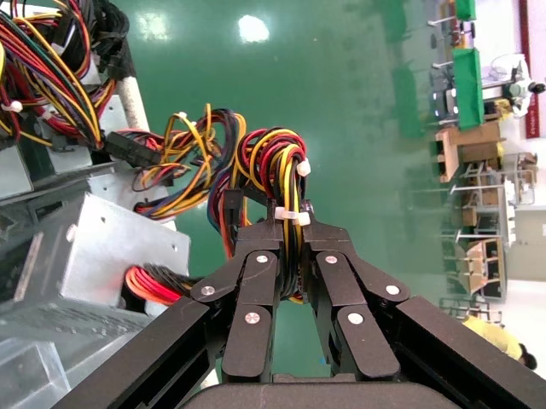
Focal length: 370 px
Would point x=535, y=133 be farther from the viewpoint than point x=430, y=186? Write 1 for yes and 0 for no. 1
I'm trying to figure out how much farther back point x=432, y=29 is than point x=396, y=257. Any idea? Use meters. 1.40
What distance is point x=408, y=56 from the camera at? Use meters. 4.38
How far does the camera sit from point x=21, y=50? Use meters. 0.24
